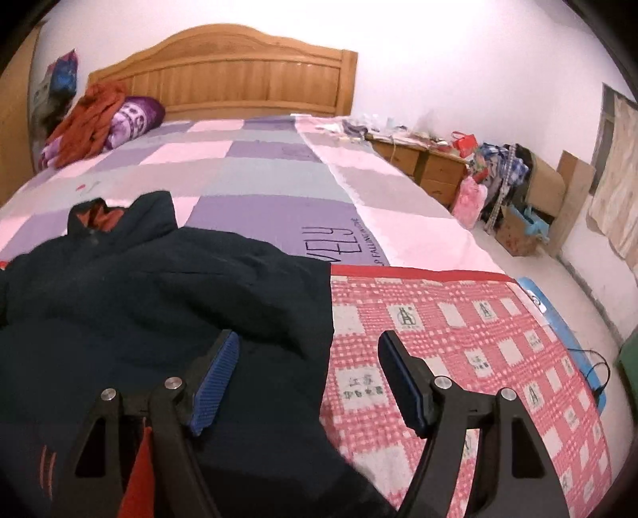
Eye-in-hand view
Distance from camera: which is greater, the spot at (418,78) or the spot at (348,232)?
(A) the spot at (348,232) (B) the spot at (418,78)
(B)
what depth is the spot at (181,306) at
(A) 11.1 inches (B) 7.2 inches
(B)
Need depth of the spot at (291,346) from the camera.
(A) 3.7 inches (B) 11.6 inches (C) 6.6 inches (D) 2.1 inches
(C)
